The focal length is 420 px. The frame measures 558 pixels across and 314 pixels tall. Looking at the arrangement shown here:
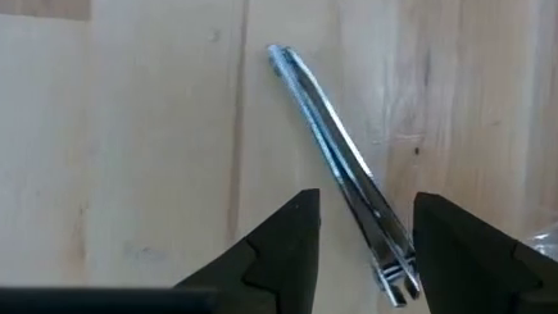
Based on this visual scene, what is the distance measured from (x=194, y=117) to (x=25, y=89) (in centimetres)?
4.7

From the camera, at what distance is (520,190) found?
0.121m

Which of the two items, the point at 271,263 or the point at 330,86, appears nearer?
the point at 271,263

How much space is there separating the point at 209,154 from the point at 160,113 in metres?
0.018

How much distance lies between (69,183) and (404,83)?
10.1 cm

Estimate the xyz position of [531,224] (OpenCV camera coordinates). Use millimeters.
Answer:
(79, 21, 122)

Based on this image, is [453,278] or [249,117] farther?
[249,117]

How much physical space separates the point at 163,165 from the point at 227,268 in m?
0.065

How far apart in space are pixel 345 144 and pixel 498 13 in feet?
0.198

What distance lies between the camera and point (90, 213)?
0.420ft

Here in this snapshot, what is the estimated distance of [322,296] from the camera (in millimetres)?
128

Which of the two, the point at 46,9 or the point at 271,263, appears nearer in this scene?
the point at 271,263

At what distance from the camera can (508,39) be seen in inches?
4.55

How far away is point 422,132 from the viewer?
12.0cm

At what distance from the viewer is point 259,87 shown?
0.397ft

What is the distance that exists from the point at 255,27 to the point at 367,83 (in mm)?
36

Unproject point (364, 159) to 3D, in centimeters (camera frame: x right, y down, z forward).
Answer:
(2.6, 0.1, 12.2)

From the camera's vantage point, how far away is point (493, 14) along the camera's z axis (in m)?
0.115

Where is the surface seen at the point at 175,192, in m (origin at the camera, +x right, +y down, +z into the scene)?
(-0.030, 0.010, 0.126)

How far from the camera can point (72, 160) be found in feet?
0.415

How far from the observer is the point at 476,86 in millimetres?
118
